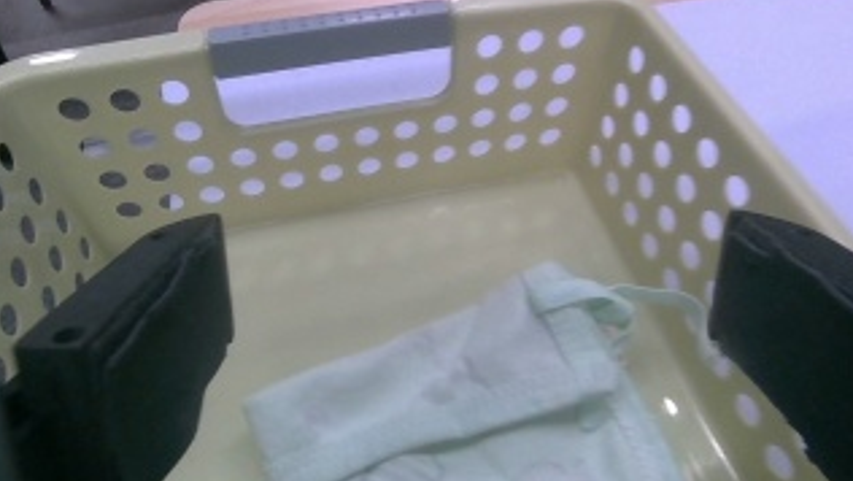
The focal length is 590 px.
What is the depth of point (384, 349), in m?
0.180
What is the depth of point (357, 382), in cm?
17.2
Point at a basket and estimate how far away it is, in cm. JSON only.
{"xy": [570, 152], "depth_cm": 24.9}
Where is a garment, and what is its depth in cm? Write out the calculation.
Pixel: (473, 428)
Opposite edges: (255, 395), (638, 395)
Size in the image = 638 - 255 = 383 px
True size: about 10.9 cm
Depth = focal length * true size / size in the image = 590 * 10.9 / 383 = 16.8 cm
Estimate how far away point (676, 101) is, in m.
0.181
